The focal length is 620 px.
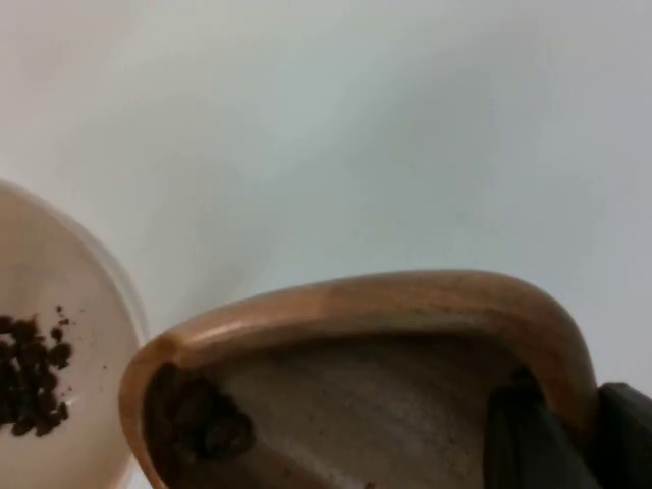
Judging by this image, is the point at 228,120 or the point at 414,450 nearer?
the point at 414,450

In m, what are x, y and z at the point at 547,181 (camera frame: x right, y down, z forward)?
(0.138, -0.050, 0.388)

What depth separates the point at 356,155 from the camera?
39.2cm

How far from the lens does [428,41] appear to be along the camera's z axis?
1.309ft

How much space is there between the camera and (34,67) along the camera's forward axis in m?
0.401

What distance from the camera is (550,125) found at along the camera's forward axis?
1.285 ft

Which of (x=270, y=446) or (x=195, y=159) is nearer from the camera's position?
(x=270, y=446)

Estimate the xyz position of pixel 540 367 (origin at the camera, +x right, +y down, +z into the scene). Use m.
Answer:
(0.041, 0.020, 0.120)

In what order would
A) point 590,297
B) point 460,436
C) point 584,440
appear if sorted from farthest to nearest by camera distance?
point 590,297 → point 460,436 → point 584,440

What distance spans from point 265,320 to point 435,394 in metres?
0.044

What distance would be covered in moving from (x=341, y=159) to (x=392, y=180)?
35 millimetres

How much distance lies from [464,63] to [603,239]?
14.0cm

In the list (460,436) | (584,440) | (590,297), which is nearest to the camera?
(584,440)

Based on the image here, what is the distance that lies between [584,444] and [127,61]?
37.1 centimetres

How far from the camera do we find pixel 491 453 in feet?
0.379

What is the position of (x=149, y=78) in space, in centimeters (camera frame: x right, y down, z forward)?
(-11.2, -11.7, 39.9)

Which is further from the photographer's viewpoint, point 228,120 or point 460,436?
point 228,120

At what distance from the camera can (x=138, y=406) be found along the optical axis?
137 mm

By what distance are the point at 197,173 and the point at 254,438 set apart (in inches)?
10.61

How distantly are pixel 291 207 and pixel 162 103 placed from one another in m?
0.106

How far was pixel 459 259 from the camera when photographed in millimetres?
384

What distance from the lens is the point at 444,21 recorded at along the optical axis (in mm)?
400

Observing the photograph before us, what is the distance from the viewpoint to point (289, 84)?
0.398 m
